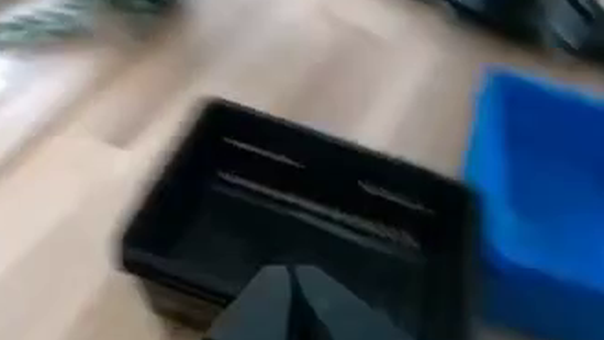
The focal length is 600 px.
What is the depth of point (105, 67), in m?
0.43
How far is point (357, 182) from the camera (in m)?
0.33
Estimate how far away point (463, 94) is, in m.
0.47
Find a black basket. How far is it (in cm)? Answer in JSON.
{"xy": [270, 193], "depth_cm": 35.5}
